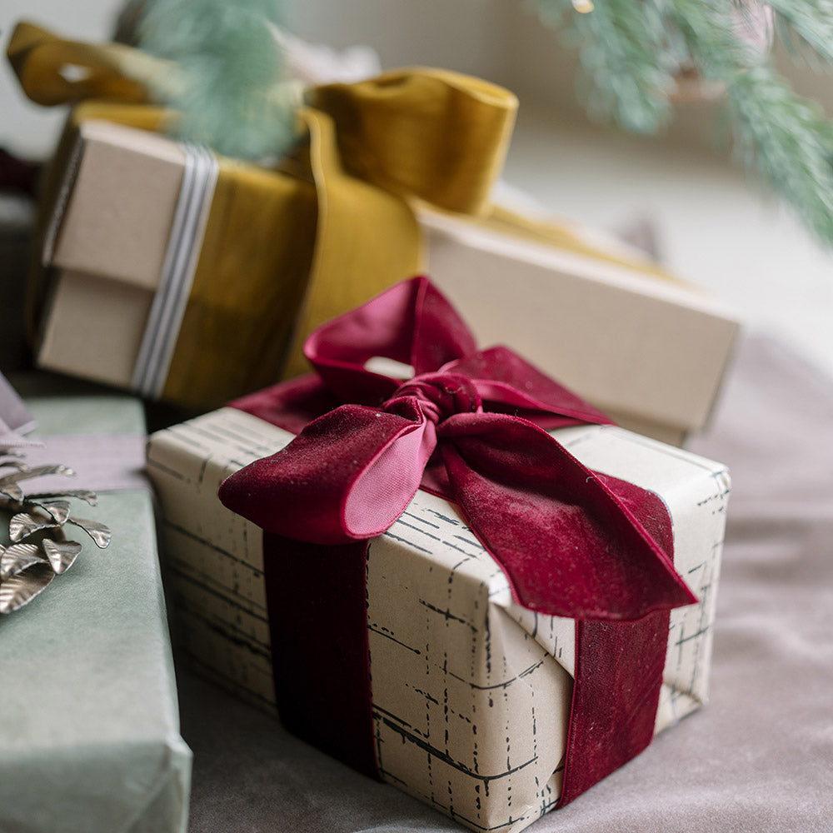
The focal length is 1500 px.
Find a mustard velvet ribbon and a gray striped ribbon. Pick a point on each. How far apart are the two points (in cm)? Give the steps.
Mustard velvet ribbon: pixel (303, 202), depth ≈ 51.8 cm
Gray striped ribbon: pixel (177, 271), depth ≈ 51.6 cm
Offset in the image plane ≈ 4.9 cm
Depth offset = 51.8 - 51.6 = 0.2 cm
Straight-line distance = sqrt(offset in the image plane^2 + depth offset^2) = sqrt(4.9^2 + 0.2^2) = 4.9 cm
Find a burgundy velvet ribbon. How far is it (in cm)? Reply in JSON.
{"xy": [491, 490], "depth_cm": 42.9}
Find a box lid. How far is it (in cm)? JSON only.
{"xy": [587, 321], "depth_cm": 53.4}
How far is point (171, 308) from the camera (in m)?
0.521
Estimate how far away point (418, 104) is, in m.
0.523
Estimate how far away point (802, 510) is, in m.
0.587
